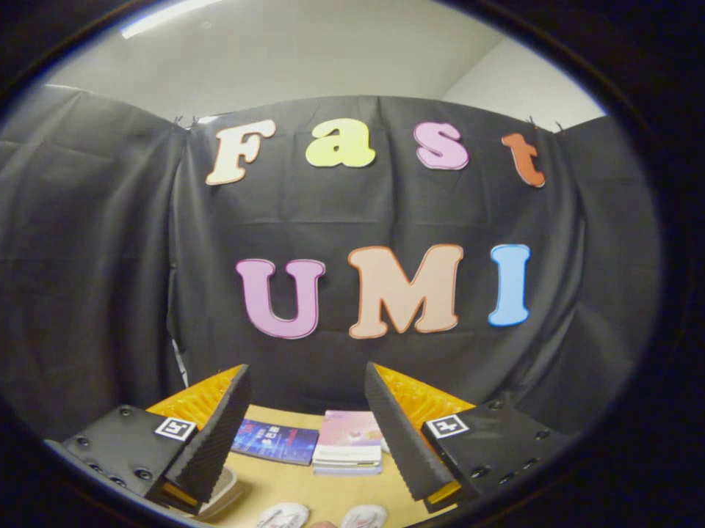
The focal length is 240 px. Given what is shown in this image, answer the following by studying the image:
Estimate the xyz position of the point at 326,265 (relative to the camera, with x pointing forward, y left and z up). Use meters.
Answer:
(0.727, 0.078, -0.006)

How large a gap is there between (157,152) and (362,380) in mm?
1319

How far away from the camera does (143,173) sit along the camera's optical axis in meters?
0.614

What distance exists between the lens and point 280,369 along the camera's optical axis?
760 millimetres

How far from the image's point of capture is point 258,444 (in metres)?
0.423

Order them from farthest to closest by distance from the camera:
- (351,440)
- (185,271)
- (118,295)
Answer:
(185,271)
(118,295)
(351,440)

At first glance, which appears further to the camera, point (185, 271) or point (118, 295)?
point (185, 271)

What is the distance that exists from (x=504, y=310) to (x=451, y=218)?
0.395 meters

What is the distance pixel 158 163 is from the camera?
26.69 inches

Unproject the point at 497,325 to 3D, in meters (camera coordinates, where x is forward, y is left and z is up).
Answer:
(0.689, -0.503, -0.227)

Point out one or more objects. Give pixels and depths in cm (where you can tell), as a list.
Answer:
- light wooden table (295,480)
- black cloth wall (82,279)
- dark blue book (275,441): 45.2 cm

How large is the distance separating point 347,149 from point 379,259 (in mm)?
431

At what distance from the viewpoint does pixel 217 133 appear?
76.4 cm

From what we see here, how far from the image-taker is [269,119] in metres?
0.749

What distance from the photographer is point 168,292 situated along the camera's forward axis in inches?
29.90

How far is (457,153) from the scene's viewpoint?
0.693 m

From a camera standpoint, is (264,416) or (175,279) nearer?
(264,416)

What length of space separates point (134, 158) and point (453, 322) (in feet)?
4.419
